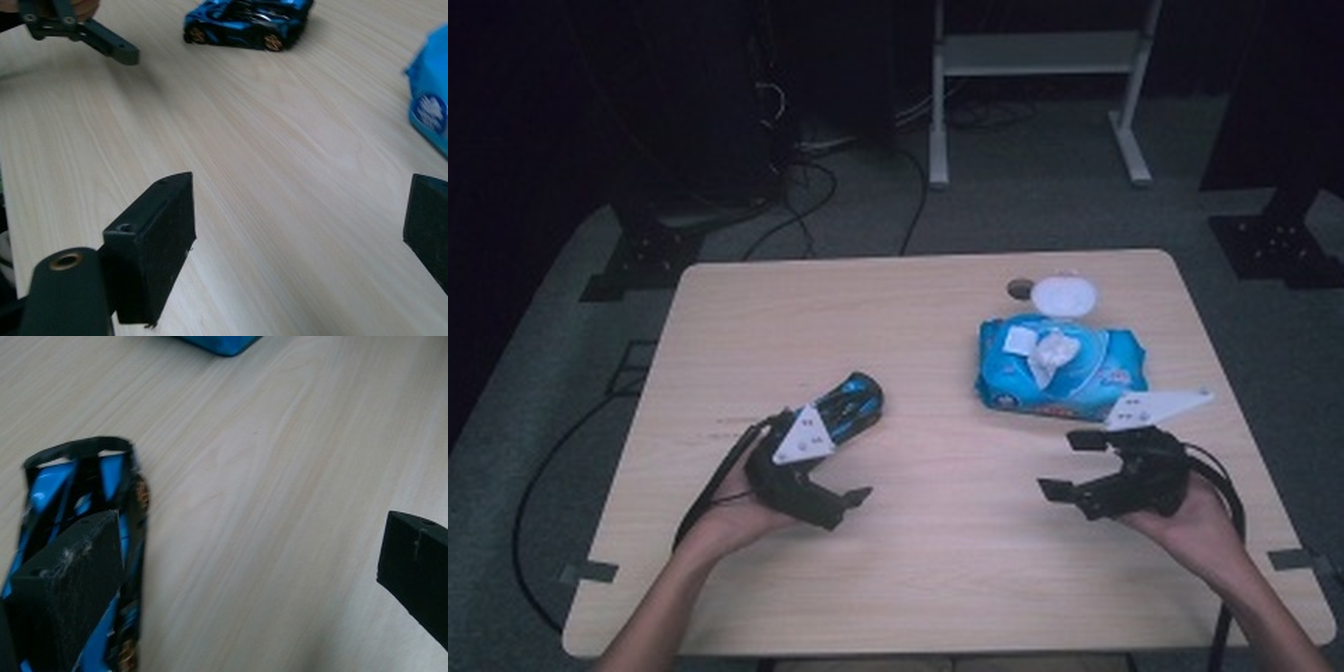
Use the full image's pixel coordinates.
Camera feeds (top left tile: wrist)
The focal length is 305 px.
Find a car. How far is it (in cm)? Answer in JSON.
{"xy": [249, 22], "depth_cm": 30.8}
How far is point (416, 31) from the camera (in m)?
0.30
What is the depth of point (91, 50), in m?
0.37
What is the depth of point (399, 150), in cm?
22.4
